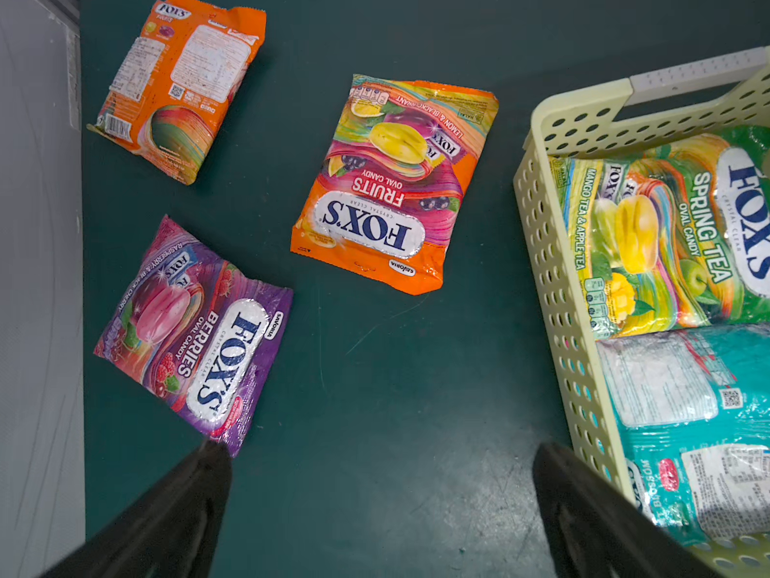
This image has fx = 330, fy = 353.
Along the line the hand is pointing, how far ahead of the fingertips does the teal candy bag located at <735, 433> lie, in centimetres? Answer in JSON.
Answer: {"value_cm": 7.6}
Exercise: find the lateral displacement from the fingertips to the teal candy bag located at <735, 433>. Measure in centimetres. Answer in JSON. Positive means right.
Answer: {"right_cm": 21.7}
